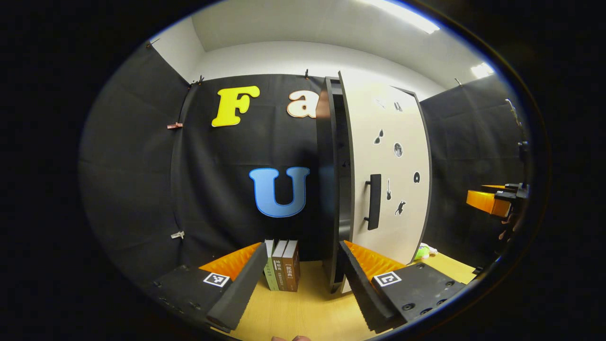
Let me know whether pixel [241, 190] is farther from the camera than 1.1 m. Answer: No.
Find the depth of pixel [312, 181]. (in meters) Number only. Answer: 0.833
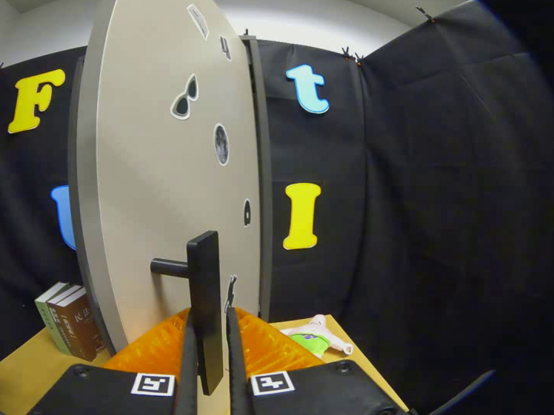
Let me know whether pixel [302, 147] is farther from the camera than 0.7 m. Answer: Yes.
Find the depth of pixel [55, 151]. (in meters) Number only. Answer: 0.655
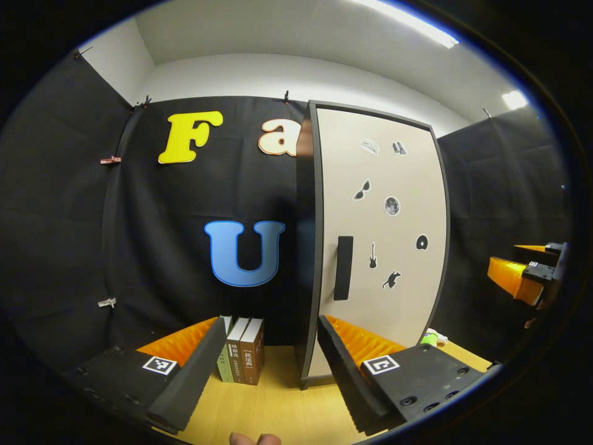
Let me know whether pixel [207, 215] is farther from the camera than 0.3 m. Answer: Yes.
Find the depth of pixel [279, 165]. (in meters) Number only. Answer: 0.833
